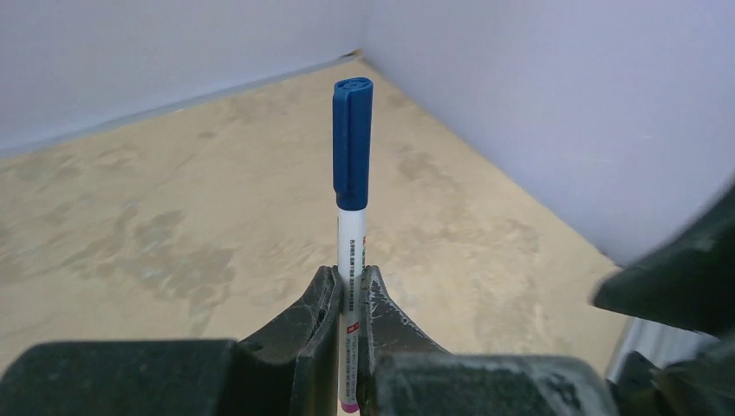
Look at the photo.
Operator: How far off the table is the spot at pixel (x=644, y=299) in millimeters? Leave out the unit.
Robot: 304
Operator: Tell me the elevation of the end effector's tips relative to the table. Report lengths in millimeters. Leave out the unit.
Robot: 291
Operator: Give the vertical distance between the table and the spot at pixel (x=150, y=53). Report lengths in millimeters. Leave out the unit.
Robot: 80
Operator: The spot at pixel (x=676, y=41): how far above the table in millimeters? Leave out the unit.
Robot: 297
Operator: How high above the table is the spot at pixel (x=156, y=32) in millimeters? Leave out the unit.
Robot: 106
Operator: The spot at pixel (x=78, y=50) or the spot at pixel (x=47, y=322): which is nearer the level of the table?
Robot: spot at pixel (x=47, y=322)
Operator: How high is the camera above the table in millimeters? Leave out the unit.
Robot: 418
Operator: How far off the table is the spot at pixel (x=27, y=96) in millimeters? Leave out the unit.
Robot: 52
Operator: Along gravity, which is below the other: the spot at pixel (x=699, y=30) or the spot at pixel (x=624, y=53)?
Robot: spot at pixel (x=624, y=53)
